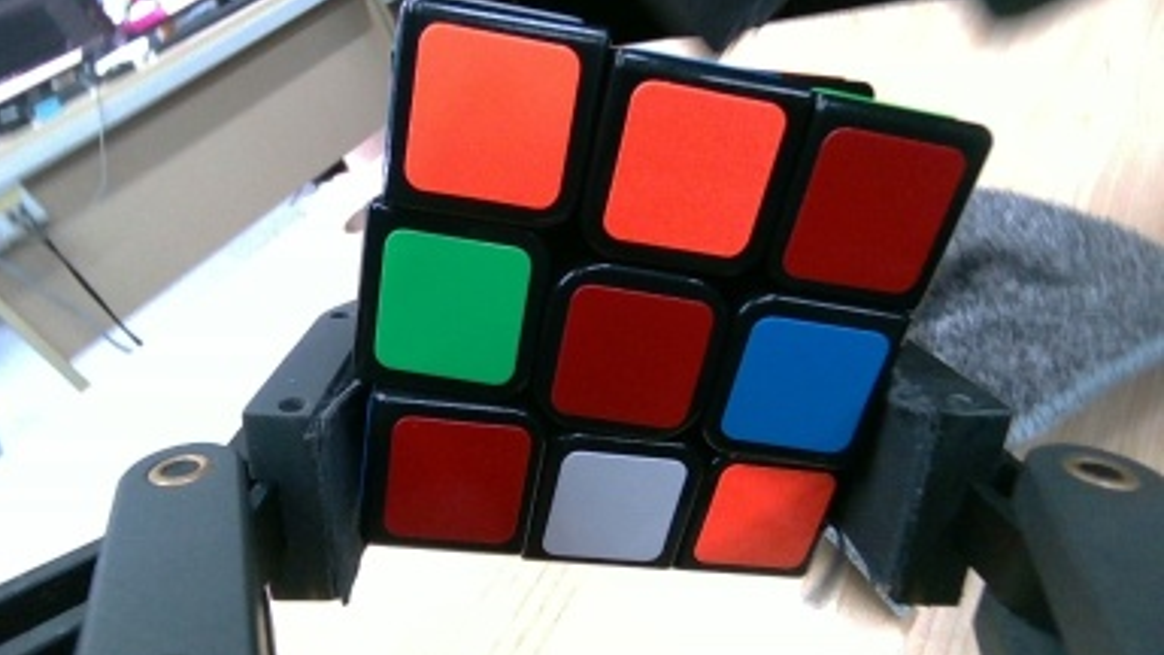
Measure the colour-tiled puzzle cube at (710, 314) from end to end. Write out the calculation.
True size: about 6.2 cm
Endpoints: (365, 261), (898, 344)
Size in the image = sqrt((898 - 365)^2 + (344 - 261)^2) = 539 px
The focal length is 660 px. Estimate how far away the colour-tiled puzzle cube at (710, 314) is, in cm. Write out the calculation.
Distance from the camera = focal length * true size / size in the image = 660 * 6.2 / 539 = 7.6 cm
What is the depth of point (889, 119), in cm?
6.8
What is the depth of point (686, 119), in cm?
6.8
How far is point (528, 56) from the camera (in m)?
0.066
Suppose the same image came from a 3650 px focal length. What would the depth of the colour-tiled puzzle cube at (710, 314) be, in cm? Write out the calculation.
Distance from the camera = focal length * true size / size in the image = 3650 * 6.2 / 539 = 42.0 cm
